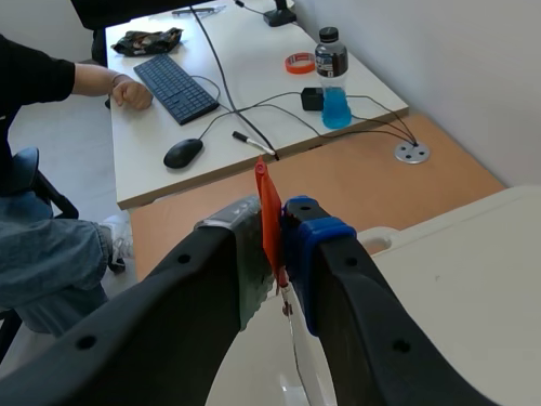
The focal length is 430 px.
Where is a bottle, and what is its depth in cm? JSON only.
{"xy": [330, 53], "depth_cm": 86.2}
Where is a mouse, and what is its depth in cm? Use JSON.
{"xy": [181, 155], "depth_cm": 94.2}
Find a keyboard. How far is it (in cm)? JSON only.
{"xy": [174, 88], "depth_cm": 116.9}
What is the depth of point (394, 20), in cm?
98.6
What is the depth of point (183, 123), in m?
1.061
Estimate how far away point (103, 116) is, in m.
2.459
